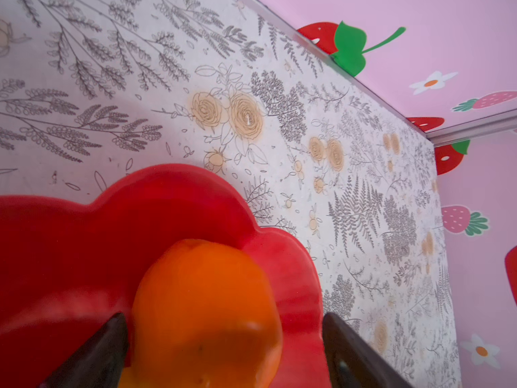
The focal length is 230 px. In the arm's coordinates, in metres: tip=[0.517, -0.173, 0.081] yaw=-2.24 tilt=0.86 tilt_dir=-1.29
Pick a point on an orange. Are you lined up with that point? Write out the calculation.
Orange: at (205, 315)
Where the gripper would land if lowered vertically: (225, 325)
Offset right in the picture ≈ -0.011 m
Offset up in the picture ≈ 0.006 m
Picture right, in the arm's axes = (cos(yaw), sin(yaw)) = (cos(-2.24), sin(-2.24)) = (-0.620, -0.784)
Picture up, in the arm's axes = (-sin(yaw), cos(yaw)) = (0.784, -0.620)
Move = offset right · picture right + offset up · picture up = -0.011 · (-0.620, -0.784) + 0.006 · (0.784, -0.620) = (0.012, 0.005) m
Target = tip + move = (0.517, -0.173) + (0.012, 0.005) = (0.529, -0.168) m
Distance to move = √(0.012² + 0.005²) = 0.013 m
Lined up (within 0.02 m)? 0.013 < 0.02, so yes
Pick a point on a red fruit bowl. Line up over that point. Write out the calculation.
Red fruit bowl: at (2, 329)
Where the gripper would land if lowered vertically: (225, 325)
Offset right in the picture ≈ -0.075 m
Offset up in the picture ≈ 0.001 m
Picture right, in the arm's axes = (cos(yaw), sin(yaw)) = (cos(-2.24), sin(-2.24)) = (-0.620, -0.784)
Picture up, in the arm's axes = (-sin(yaw), cos(yaw)) = (0.784, -0.620)
Move = offset right · picture right + offset up · picture up = -0.075 · (-0.620, -0.784) + 0.001 · (0.784, -0.620) = (0.047, 0.058) m
Target = tip + move = (0.517, -0.173) + (0.047, 0.058) = (0.564, -0.115) m
Distance to move = √(0.047² + 0.058²) = 0.075 m
Lined up to begin with (within 0.02 m)? 0.075 ≥ 0.02, so no
